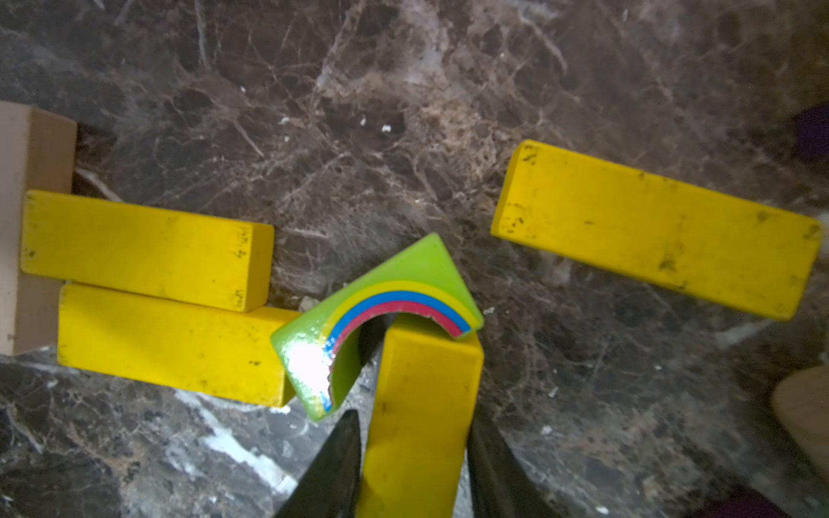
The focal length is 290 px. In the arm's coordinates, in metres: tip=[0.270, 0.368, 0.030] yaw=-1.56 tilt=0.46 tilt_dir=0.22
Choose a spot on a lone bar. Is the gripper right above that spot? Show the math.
Lone bar: at (655, 228)
Going straight down, the gripper lands at: (414, 422)
Gap right in the picture ~ 0.074 m
Gap up in the picture ~ 0.058 m
Picture right, in the arm's axes = (cos(yaw), sin(yaw)) = (cos(-1.56), sin(-1.56)) = (0.011, -1.000)
Picture up, in the arm's axes = (-sin(yaw), cos(yaw)) = (1.000, 0.011)
Move = gap right * picture right + gap up * picture up = 0.074 * (0.011, -1.000) + 0.058 * (1.000, 0.011) = (0.059, -0.073) m
Target = tip + move = (0.270, 0.368) + (0.059, -0.073) = (0.329, 0.295) m
Distance to move = sqrt(0.059**2 + (-0.073)**2) = 0.094 m
Lined up (within 0.02 m)? 0.094 >= 0.02, so no
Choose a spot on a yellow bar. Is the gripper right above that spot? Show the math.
Yellow bar: at (422, 380)
Going straight down, the gripper lands at: (414, 422)
Gap right in the picture ~ 0.004 m
Gap up in the picture ~ 0.018 m
Picture right, in the arm's axes = (cos(yaw), sin(yaw)) = (cos(-1.56), sin(-1.56)) = (0.011, -1.000)
Picture up, in the arm's axes = (-sin(yaw), cos(yaw)) = (1.000, 0.011)
Move = gap right * picture right + gap up * picture up = 0.004 * (0.011, -1.000) + 0.018 * (1.000, 0.011) = (0.018, -0.004) m
Target = tip + move = (0.270, 0.368) + (0.018, -0.004) = (0.288, 0.364) m
Distance to move = sqrt(0.018**2 + (-0.004)**2) = 0.018 m
Lined up (within 0.02 m)? 0.018 < 0.02, so yes
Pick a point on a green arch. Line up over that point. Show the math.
Green arch: at (410, 265)
Going straight down, the gripper lands at: (414, 422)
Gap right in the picture ~ 0.001 m
Gap up in the picture ~ 0.048 m
Picture right, in the arm's axes = (cos(yaw), sin(yaw)) = (cos(-1.56), sin(-1.56)) = (0.011, -1.000)
Picture up, in the arm's axes = (-sin(yaw), cos(yaw)) = (1.000, 0.011)
Move = gap right * picture right + gap up * picture up = 0.001 * (0.011, -1.000) + 0.048 * (1.000, 0.011) = (0.048, 0.000) m
Target = tip + move = (0.270, 0.368) + (0.048, 0.000) = (0.318, 0.368) m
Distance to move = sqrt(0.048**2 + 0.000**2) = 0.048 m
Lined up before moving (within 0.02 m)? 0.048 >= 0.02, so no
